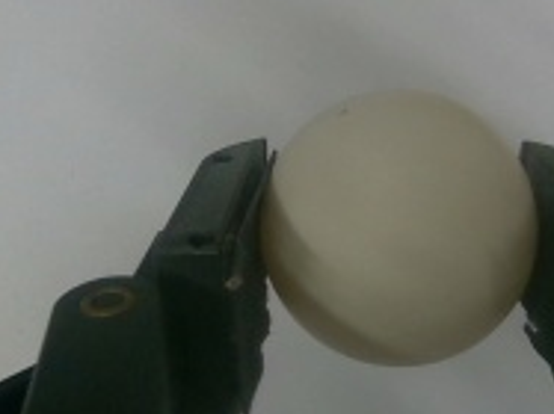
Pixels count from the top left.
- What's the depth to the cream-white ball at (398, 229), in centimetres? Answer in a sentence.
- The cream-white ball at (398, 229) is at a depth of 8.2 centimetres.
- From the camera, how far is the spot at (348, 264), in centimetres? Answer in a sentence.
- The spot at (348, 264) has a depth from the camera of 8.4 centimetres.
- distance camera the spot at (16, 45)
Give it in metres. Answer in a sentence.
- From the viewpoint of this photo, the spot at (16, 45) is 0.213 metres away.
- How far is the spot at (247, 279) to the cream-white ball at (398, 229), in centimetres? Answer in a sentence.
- distance from the spot at (247, 279) to the cream-white ball at (398, 229) is roughly 2.0 centimetres
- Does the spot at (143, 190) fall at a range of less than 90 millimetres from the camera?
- No
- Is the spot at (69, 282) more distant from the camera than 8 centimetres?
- Yes
